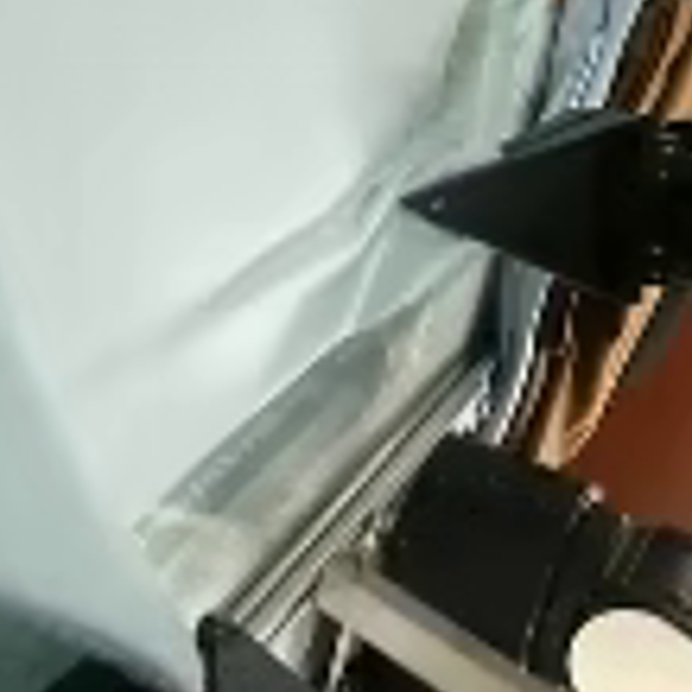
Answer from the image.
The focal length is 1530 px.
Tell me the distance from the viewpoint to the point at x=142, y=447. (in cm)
41.1 cm.
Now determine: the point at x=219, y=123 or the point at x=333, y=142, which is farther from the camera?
The point at x=333, y=142.
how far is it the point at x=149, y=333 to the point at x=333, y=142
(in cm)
11.1 cm.
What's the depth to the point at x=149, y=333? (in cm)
39.3 cm.
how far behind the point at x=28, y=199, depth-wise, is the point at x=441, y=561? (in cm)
33.9 cm.
